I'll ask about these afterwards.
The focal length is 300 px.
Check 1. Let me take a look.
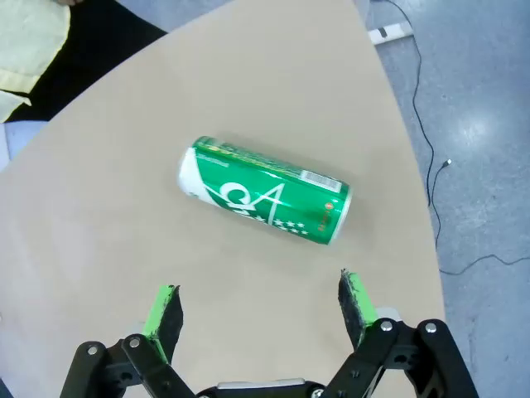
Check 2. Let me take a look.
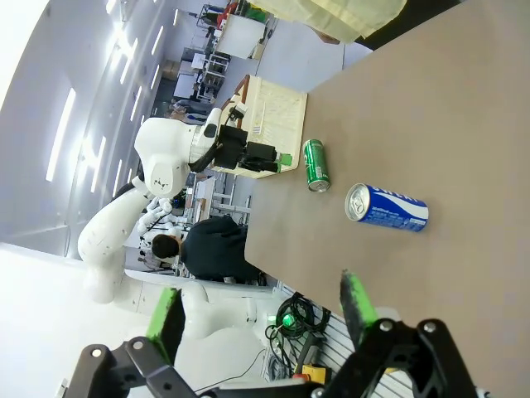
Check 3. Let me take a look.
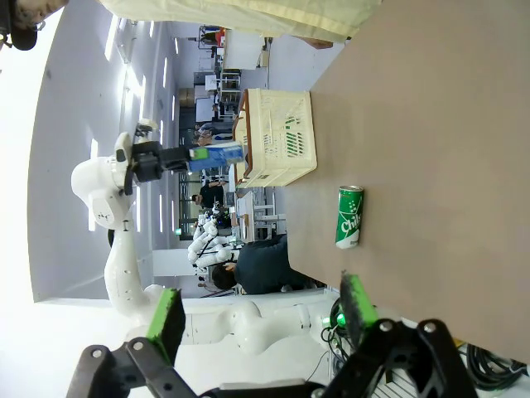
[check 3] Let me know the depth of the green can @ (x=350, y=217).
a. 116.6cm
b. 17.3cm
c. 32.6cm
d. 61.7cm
d.
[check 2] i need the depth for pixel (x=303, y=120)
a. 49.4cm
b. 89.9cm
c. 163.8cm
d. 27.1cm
b.
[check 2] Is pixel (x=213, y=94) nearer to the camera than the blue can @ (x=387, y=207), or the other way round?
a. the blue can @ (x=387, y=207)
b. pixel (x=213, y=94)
a.
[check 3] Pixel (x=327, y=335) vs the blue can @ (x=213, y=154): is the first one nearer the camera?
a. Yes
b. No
b.
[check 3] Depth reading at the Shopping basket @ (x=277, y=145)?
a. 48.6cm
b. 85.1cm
b.
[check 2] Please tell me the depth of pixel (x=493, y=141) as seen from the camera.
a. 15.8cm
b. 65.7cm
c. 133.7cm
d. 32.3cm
d.
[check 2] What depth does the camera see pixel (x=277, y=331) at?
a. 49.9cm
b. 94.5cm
b.
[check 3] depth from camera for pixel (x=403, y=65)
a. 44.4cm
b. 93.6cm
a.
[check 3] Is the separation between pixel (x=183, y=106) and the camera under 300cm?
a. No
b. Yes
a.
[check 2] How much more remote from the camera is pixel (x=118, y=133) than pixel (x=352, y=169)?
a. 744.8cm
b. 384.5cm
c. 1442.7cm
b.
